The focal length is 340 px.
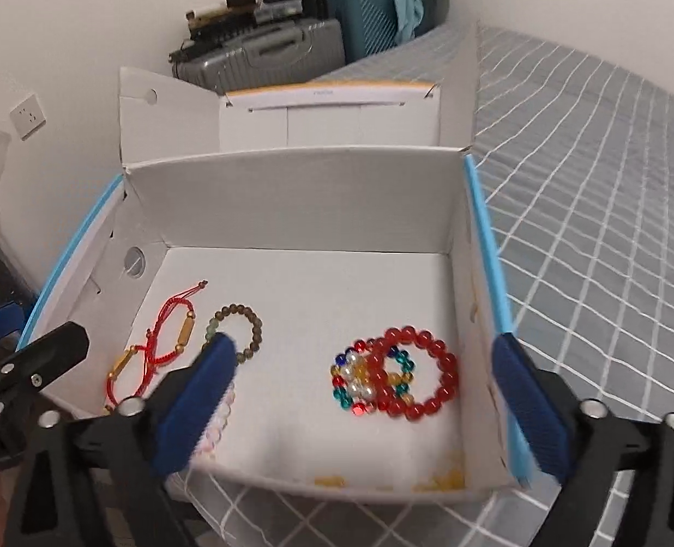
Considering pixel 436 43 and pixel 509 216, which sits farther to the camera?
pixel 436 43

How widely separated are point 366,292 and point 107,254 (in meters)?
0.26

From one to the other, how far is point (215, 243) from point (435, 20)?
1204 millimetres

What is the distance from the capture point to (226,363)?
0.11 m

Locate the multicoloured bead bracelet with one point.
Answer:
(359, 380)

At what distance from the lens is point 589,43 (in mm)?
636

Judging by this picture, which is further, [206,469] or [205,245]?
[205,245]

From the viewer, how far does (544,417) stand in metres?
0.07

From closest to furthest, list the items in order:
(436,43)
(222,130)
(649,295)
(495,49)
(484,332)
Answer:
(484,332)
(649,295)
(222,130)
(495,49)
(436,43)

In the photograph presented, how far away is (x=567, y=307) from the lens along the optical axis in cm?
25.9

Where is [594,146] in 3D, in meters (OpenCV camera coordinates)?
(0.467, -0.225, 0.447)

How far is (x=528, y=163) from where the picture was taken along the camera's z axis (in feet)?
1.39

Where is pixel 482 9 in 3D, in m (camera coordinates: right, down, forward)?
(0.495, -0.926, 0.827)

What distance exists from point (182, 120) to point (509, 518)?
0.54 meters

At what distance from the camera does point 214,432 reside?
0.782 ft

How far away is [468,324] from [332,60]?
2.836ft

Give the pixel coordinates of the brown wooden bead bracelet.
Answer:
(244,323)

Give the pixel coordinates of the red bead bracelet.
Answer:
[416, 372]

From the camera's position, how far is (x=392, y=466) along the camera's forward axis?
0.21 meters

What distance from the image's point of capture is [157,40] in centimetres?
65.1
